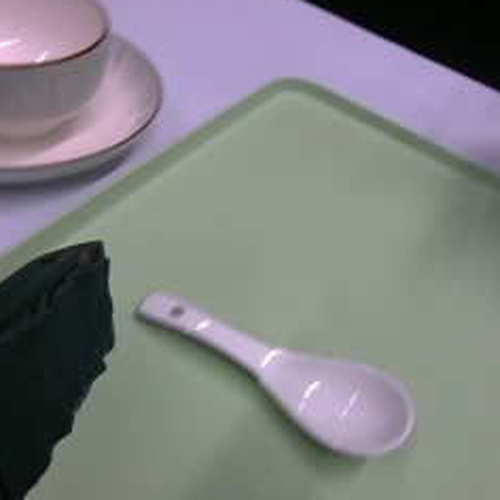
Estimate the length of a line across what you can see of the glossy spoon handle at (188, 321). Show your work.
True span ≈ 6.5 cm
Edge pixels: (145, 299), (263, 361)
Span in pixels = √((263 − 145)² + (361 − 299)²) = 133 px
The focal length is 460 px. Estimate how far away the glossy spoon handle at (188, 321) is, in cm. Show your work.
Distance from the camera = focal length × true span ÷ span in pixels = 460 × 6.5 ÷ 133 = 22.5 cm
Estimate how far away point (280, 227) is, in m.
0.29
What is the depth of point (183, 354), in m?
0.21
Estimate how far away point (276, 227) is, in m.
0.29
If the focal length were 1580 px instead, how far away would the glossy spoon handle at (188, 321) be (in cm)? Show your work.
Distance from the camera = focal length × true span ÷ span in pixels = 1580 × 6.5 ÷ 133 = 77.2 cm
